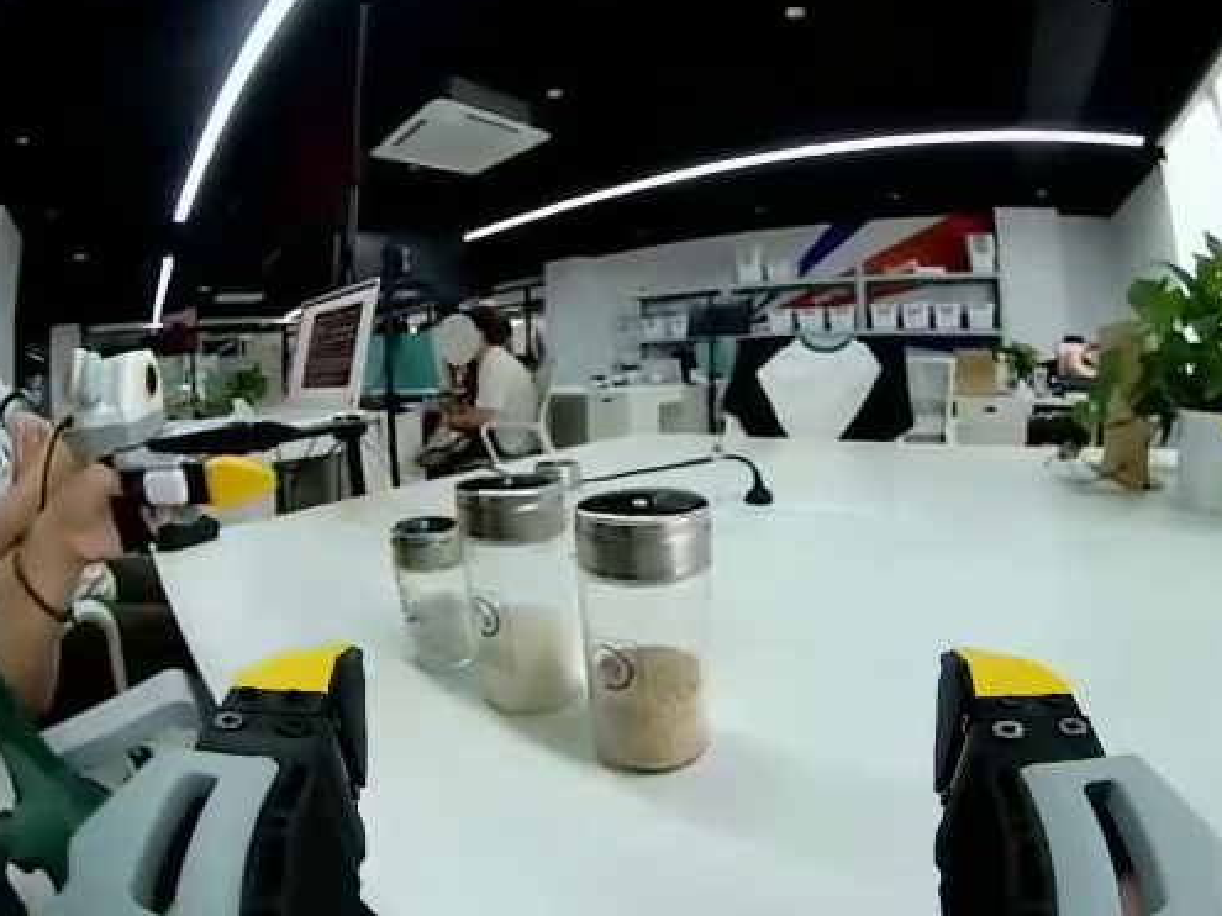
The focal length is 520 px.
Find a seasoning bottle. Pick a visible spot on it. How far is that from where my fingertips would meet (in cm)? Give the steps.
Where the fingertips would meet: pixel (695, 636), depth ≈ 12.8 cm
Seasoning bottle: pixel (643, 539), depth ≈ 17.9 cm
Forward = object depth - fingertip depth = 17.9 - 12.8 = 5.1 cm
Right of the fingertips ≈ -1.5 cm
Down from the fingertips ≈ -1.5 cm
Straight-line distance = sqrt(forward^2 + right^2 + down^2) = sqrt(5.1^2 + (-1.5)^2 + (-1.5)^2) = 5.5 cm
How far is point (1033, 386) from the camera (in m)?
2.401
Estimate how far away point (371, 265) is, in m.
1.895
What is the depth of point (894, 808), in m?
0.150
